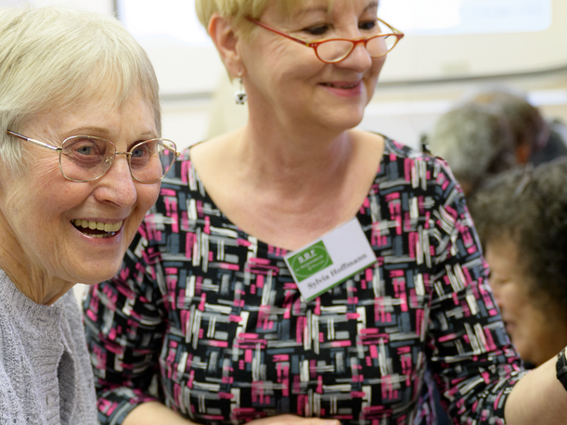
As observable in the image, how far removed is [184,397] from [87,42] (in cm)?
62

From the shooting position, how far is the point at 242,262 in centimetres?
136

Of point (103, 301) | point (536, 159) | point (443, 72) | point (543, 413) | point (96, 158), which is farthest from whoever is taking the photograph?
point (443, 72)

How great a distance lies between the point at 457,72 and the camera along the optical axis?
213 inches

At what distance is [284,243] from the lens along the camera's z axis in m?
1.37

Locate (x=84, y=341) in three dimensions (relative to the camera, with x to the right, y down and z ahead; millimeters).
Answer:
(-286, 186, 1243)

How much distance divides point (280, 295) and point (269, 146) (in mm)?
254

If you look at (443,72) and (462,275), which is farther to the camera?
(443,72)

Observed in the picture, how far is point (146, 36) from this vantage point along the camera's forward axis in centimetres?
519

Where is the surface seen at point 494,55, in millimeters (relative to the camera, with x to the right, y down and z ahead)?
(1391, -1039, 5439)

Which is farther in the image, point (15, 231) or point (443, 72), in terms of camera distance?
point (443, 72)

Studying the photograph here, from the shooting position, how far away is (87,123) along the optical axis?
0.97 m

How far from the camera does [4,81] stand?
95 centimetres

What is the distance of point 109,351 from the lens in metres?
1.42

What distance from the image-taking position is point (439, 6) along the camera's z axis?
5.31 metres

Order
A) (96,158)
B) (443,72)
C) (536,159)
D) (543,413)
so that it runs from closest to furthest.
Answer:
(96,158) → (543,413) → (536,159) → (443,72)

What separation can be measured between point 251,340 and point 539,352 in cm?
66

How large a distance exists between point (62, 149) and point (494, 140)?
2643 mm

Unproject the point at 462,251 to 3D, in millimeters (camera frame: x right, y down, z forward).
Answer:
(290, 64, 1345)

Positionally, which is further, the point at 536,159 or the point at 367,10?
the point at 536,159

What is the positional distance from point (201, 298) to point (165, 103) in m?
3.99

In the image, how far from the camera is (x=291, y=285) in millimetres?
1336

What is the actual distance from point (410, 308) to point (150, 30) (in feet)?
13.8
